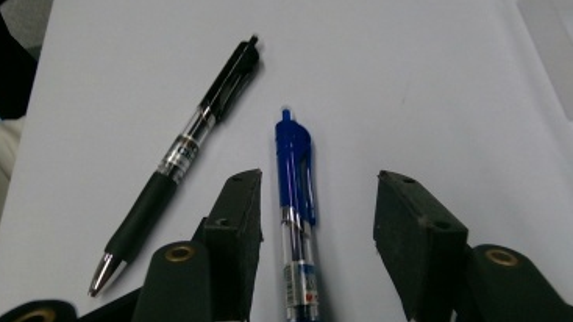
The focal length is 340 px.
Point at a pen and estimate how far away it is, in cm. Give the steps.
Location: (124, 246)
Edges: (163, 159), (184, 173)
Apparent span = √((184 − 163)² + (173 − 159)²) = 25 px
Physical span ≈ 1.1 cm
Distance from the camera = focal length × physical span / apparent span = 340 × 1.1 / 25 = 15.0 cm
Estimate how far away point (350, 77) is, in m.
0.179
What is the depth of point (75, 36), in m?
0.222
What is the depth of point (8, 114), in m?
0.440
